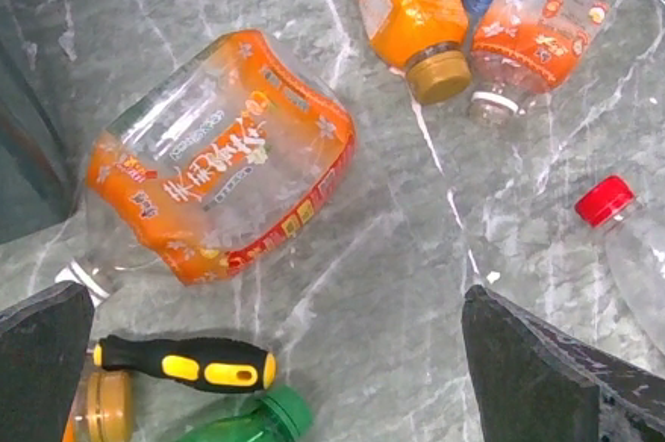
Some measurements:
- If the gripper slid straight sideways into the crushed orange bottle seen at <223, 164>, which side of the crushed orange bottle seen at <223, 164>, as the camera sees it, would take the hit, left or right?
- Right
- If you had to nudge the crushed orange bottle seen at <223, 164> into the gripper's reach, which direction, left or right, in the camera frame would you nudge it?
- Right
